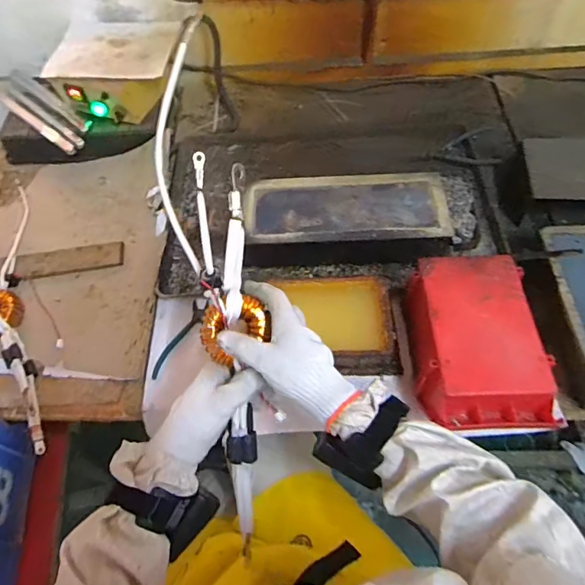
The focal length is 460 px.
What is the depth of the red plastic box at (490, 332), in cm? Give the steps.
Edge pixels: (479, 256), (479, 429)
True span ≈ 23.6 cm
Apparent span = 429 - 256 = 173 px
Depth = focal length * true span / apparent span = 460 * 23.6 / 173 = 62.8 cm
